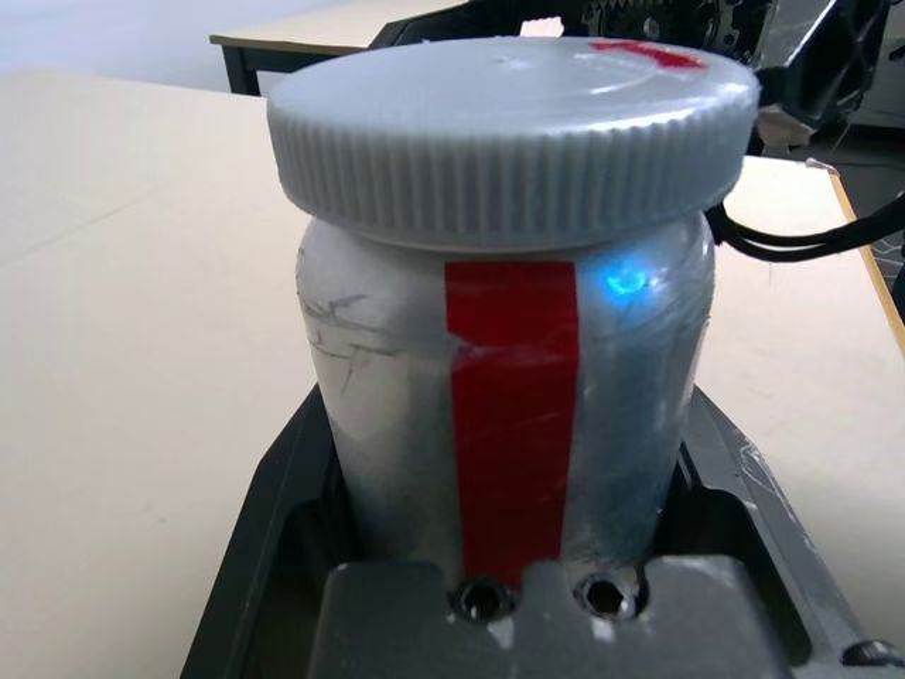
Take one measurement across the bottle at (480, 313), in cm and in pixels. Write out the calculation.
Actual size ≈ 5.2 cm
Edges: (304, 317), (709, 308)
Size in pixels = √((709 − 304)² + (317 − 308)²) = 405 px
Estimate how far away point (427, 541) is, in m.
0.081
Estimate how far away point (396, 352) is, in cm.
6.6
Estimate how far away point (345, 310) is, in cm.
6.8
